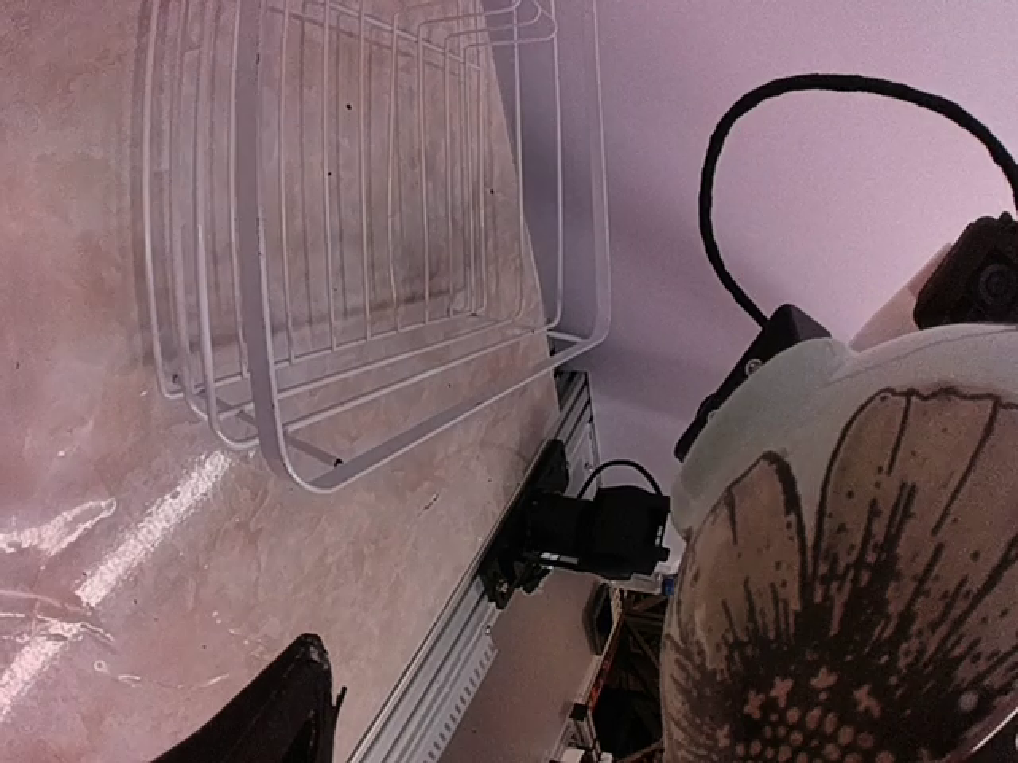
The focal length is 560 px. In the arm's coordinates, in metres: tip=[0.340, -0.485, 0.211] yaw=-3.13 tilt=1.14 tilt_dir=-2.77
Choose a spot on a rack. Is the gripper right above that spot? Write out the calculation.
Rack: at (352, 294)
Where the gripper would land: (81, 488)
Error right in the picture ≈ 0.178 m
Error up in the picture ≈ 0.076 m
Picture right, in the arm's axes = (cos(yaw), sin(yaw)) = (cos(-3.13), sin(-3.13)) = (-1.000, -0.012)
Picture up, in the arm's axes = (-sin(yaw), cos(yaw)) = (0.012, -1.000)
Move = error right * picture right + error up * picture up = 0.178 * (-1.000, -0.012) + 0.076 * (0.012, -1.000) = (-0.177, -0.078) m
Goal = tip + move = (0.340, -0.485) + (-0.177, -0.078) = (0.163, -0.563) m
Distance to move = sqrt((-0.177)^2 + (-0.078)^2) = 0.193 m
Lined up (within 0.02 m)? 0.193 >= 0.02, so no
